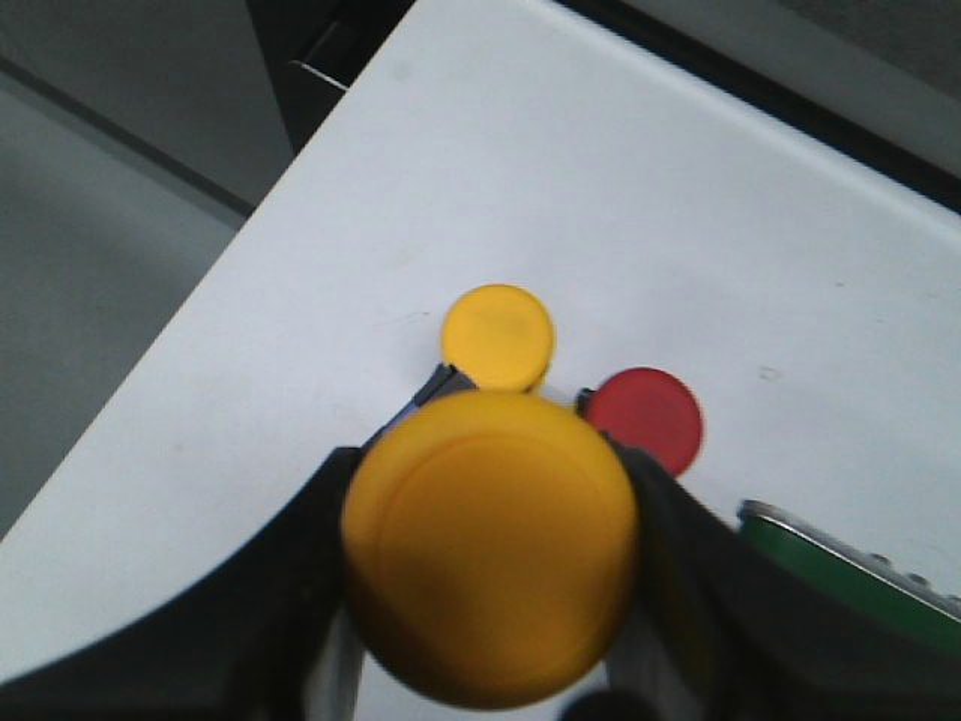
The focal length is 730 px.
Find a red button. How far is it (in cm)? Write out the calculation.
Position in the image: (646, 409)
Endpoints: (604, 384), (700, 442)
Size in the image = √((700 − 604)² + (442 − 384)²) = 112 px
Physical size ≈ 3.5 cm
Depth = focal length × physical size ÷ size in the image = 730 × 3.5 ÷ 112 = 22.8 cm
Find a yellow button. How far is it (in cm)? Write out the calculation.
Position in the image: (488, 526)
Endpoints: (346, 549), (637, 549)
Size in the image = 637 − 346 = 291 px
Physical size ≈ 3.9 cm
Depth = focal length × physical size ÷ size in the image = 730 × 3.9 ÷ 291 = 9.8 cm
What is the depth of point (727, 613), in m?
0.074
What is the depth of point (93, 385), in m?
1.042
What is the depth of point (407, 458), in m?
0.099
